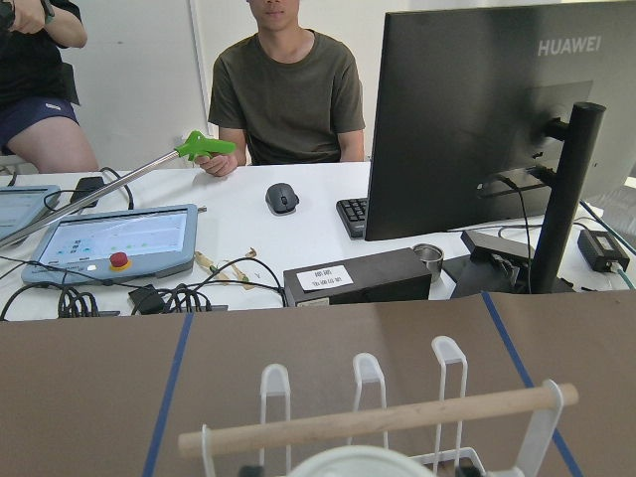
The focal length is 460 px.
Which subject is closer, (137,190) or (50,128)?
(137,190)

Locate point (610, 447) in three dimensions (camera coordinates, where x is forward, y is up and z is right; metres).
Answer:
(0.447, -0.206, 0.285)

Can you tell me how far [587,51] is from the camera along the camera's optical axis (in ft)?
2.032

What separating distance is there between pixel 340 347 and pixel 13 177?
3.424 ft

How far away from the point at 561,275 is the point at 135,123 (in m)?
2.104

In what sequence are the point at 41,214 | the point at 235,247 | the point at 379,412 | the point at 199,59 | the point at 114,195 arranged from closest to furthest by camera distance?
1. the point at 379,412
2. the point at 235,247
3. the point at 41,214
4. the point at 114,195
5. the point at 199,59

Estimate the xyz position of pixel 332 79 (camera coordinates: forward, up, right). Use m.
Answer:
(1.369, 0.469, 0.039)

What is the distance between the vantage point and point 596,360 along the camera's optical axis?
539 mm

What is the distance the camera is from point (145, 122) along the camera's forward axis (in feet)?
7.576

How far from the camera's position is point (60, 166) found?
130.7cm

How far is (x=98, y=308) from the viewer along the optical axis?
30.26 inches

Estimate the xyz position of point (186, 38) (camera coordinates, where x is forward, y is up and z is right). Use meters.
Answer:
(2.129, 0.923, -0.616)

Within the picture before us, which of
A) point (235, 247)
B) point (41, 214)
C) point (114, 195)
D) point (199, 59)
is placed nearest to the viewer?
point (235, 247)

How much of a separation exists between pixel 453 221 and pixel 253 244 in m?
0.405

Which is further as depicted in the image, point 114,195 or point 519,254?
point 114,195

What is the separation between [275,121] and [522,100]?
2.912 feet

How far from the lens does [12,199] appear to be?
1.042 meters

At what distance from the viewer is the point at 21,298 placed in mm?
781

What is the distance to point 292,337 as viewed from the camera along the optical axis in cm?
57.6

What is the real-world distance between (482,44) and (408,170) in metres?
0.179

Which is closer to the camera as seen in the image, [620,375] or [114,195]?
[620,375]

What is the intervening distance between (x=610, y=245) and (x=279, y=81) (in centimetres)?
95.2

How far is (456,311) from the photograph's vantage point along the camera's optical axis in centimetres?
61.0
